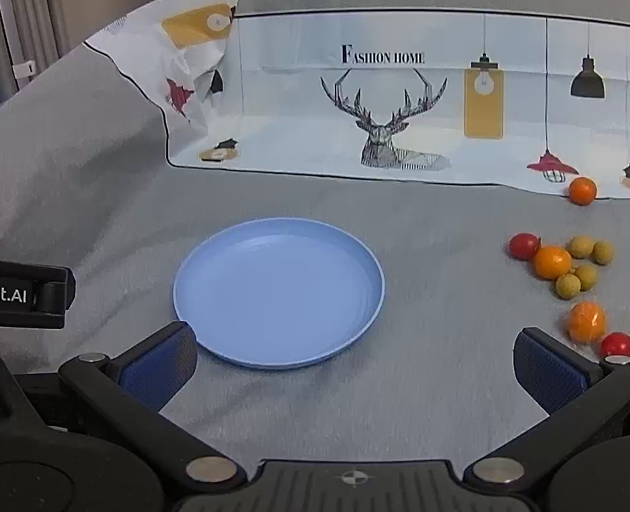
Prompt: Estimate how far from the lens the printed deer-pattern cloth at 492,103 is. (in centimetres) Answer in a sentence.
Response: From the viewpoint of this photo, the printed deer-pattern cloth at 492,103 is 66.8 centimetres away.

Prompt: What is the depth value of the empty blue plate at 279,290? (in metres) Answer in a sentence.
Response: In this image, the depth of the empty blue plate at 279,290 is roughly 0.471 metres.

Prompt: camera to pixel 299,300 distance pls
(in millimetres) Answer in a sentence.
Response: Relative to the camera, pixel 299,300 sits at a depth of 462 millimetres.

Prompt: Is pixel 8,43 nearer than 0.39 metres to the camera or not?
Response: no

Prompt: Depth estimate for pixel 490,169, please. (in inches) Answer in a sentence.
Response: The camera sees pixel 490,169 at a depth of 24.7 inches.

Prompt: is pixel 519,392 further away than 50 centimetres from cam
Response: no

